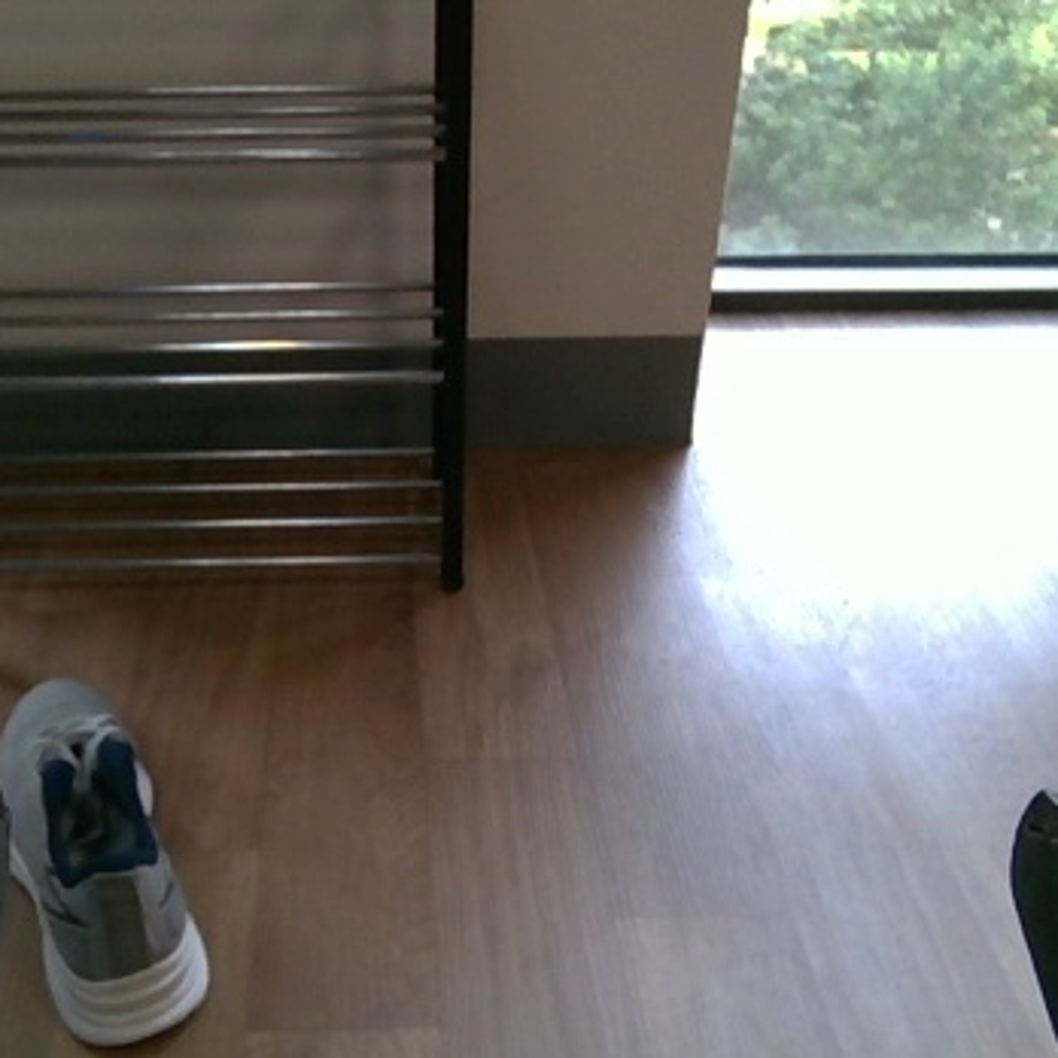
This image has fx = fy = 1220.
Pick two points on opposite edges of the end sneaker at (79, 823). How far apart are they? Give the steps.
Physical size ≈ 21.2 cm
Edges: (36, 689), (148, 1036)
Size in the image = √((148 - 36)² + (1036 - 689)²) = 365 px
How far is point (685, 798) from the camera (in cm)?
80.0
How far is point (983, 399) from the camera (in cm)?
128.5
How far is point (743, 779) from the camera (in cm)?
81.3
